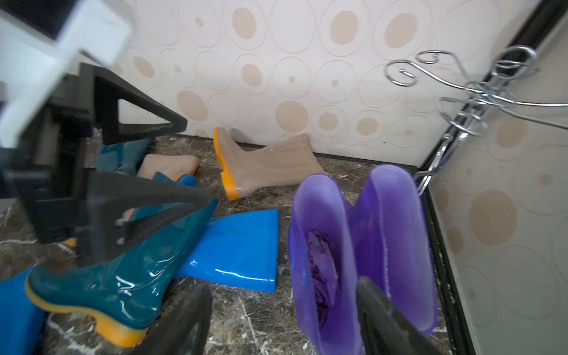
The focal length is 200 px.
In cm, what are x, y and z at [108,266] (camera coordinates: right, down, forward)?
(-30.2, 14.6, 34.2)

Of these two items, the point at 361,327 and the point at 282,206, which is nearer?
the point at 361,327

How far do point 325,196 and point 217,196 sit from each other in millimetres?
401

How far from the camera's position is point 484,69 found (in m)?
0.41

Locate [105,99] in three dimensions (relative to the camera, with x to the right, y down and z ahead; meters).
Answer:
(-0.155, -0.063, 0.173)

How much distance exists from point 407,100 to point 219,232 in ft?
1.78

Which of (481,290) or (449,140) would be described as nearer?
(481,290)

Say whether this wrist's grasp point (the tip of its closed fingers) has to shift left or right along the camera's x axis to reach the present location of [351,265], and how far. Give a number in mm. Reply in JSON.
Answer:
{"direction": "right", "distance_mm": 61}

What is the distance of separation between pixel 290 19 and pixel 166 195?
451mm

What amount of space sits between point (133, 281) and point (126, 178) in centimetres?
32.8

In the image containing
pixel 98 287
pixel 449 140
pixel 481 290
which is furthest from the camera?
pixel 449 140

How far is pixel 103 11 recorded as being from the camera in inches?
3.64

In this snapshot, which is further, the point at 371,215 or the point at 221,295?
the point at 221,295

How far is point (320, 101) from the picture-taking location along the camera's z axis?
0.55m

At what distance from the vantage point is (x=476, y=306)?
1.319 ft

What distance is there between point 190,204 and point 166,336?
112mm

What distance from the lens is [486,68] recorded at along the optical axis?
1.352 ft

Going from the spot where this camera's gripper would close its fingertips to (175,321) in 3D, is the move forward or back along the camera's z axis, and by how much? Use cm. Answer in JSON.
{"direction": "back", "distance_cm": 2.6}

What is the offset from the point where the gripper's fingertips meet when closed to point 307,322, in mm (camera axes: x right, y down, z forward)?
(22, 73, 85)

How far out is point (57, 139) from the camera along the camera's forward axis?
119 millimetres

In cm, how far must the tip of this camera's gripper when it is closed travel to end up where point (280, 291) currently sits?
35.9

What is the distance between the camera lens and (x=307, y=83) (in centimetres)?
52.4

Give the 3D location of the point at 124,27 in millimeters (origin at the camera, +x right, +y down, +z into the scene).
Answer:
(-80, -69, 100)

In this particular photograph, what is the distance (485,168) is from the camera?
0.43 metres

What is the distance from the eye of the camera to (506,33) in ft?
1.20

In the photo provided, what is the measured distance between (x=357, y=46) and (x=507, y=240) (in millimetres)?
453

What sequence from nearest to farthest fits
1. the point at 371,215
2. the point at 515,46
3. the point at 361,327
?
1. the point at 361,327
2. the point at 371,215
3. the point at 515,46
